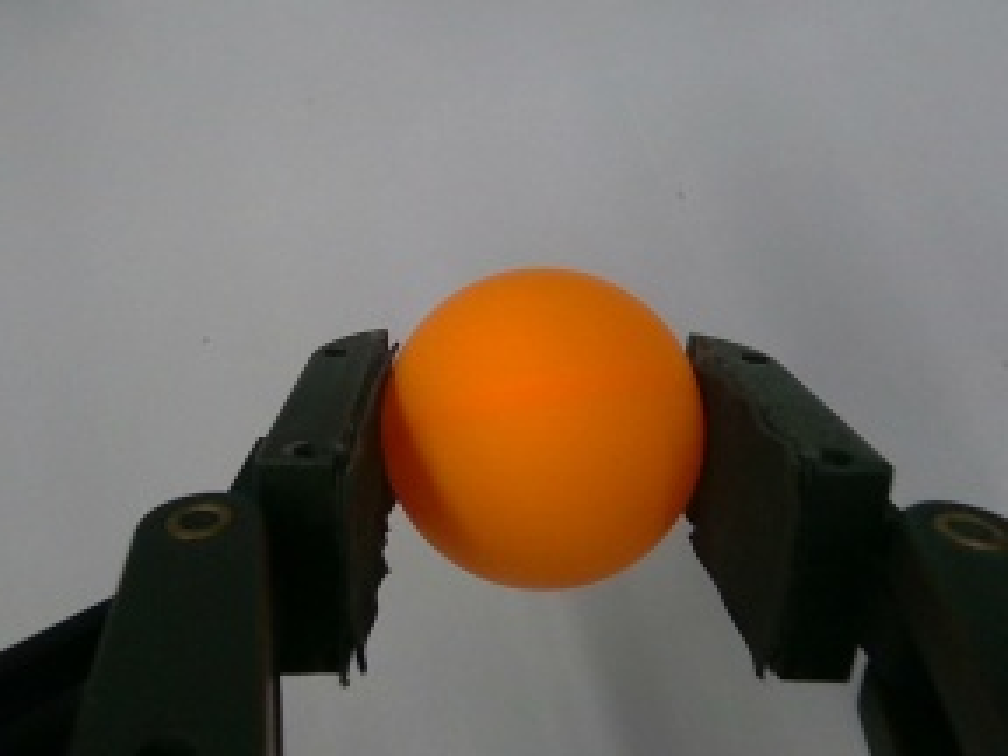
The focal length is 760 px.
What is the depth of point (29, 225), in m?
0.202
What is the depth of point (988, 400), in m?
0.174
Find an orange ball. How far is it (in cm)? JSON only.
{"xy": [540, 421], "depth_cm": 7.9}
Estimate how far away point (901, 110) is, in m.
0.203
